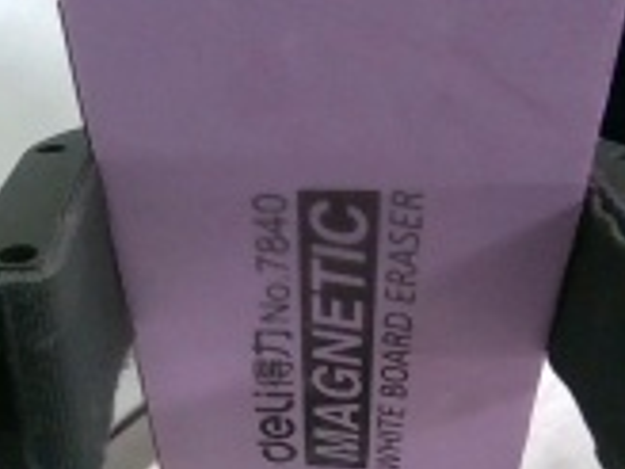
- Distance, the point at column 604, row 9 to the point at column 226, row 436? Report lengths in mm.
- About 75mm.
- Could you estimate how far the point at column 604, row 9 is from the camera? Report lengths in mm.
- About 86mm.
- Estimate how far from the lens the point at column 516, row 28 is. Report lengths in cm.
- About 8.8cm.
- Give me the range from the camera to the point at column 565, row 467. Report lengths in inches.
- About 11.8in.
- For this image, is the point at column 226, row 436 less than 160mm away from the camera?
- Yes.
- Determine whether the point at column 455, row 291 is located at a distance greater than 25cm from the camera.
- No.
